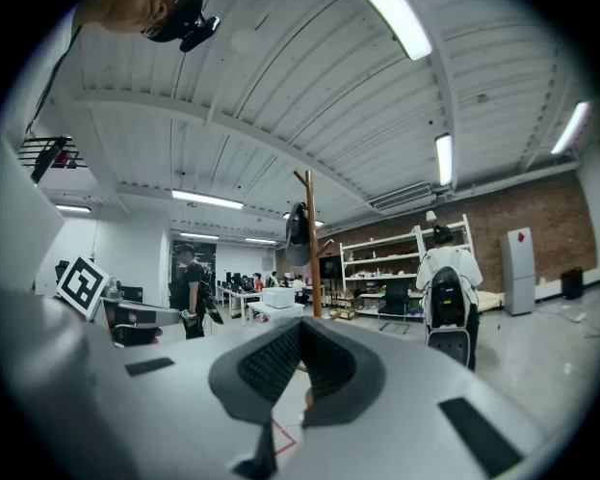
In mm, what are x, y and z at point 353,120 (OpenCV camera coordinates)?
(615, -1391, 1348)

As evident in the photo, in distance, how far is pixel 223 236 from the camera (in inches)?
189.51

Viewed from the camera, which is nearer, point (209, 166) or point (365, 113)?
point (365, 113)

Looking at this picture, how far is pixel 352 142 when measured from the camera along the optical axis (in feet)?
5.51

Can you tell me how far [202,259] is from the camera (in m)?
5.00

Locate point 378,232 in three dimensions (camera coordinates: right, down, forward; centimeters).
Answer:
(219.1, -20.7, 373.4)

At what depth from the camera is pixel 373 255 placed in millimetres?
3324

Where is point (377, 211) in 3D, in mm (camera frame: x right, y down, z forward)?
(1879, -702, 3270)

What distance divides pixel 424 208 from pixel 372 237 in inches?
61.97

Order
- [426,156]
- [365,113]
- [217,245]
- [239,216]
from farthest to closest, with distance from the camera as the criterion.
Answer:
1. [217,245]
2. [239,216]
3. [426,156]
4. [365,113]

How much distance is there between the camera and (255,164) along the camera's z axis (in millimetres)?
2039

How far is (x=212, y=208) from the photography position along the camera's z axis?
3264 mm

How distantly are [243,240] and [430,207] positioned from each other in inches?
231.61

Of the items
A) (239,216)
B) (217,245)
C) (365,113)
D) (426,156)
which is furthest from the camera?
(217,245)

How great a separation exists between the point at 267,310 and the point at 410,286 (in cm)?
299.3

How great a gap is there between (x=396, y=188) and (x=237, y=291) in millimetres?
4470

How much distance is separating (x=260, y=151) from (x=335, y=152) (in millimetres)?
1057

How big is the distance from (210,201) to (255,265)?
155.07 inches

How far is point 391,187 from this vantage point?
8.927ft

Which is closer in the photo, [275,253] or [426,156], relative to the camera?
[426,156]

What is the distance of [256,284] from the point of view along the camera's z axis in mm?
3757

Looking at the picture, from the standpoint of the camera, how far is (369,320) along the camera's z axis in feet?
9.09
